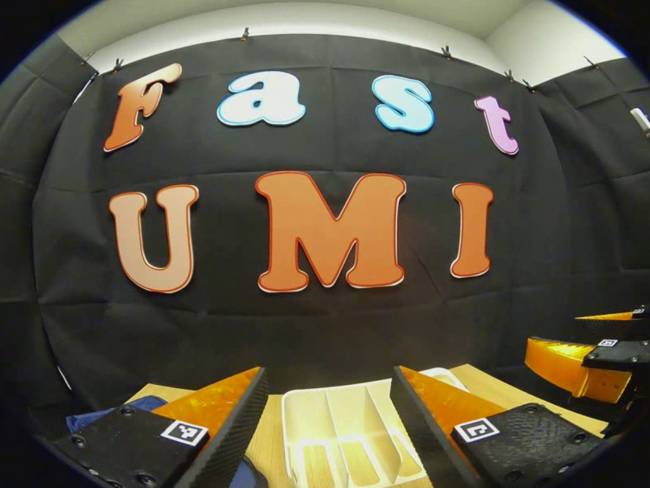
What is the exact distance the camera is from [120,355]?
1.823 ft

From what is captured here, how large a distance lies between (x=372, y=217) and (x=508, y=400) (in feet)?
2.48

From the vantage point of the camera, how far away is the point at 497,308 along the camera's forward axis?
0.73 metres

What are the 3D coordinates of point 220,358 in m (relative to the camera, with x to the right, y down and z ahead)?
(-0.295, 0.366, 0.617)

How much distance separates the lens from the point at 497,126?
695 mm

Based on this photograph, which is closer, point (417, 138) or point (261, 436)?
point (261, 436)

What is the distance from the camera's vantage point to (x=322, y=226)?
61.4 cm

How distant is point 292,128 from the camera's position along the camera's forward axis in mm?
606

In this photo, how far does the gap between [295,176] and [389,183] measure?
0.790 ft

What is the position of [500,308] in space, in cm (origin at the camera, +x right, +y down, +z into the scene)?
(62.5, 25.5, 73.2)

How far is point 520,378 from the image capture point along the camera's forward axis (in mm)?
766

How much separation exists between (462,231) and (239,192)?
62.7 cm

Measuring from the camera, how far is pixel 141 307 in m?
0.58

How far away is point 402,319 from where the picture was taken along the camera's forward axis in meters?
0.67

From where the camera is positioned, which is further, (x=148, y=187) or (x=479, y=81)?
(x=479, y=81)

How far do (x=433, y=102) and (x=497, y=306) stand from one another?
0.81m

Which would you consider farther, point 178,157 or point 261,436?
point 178,157
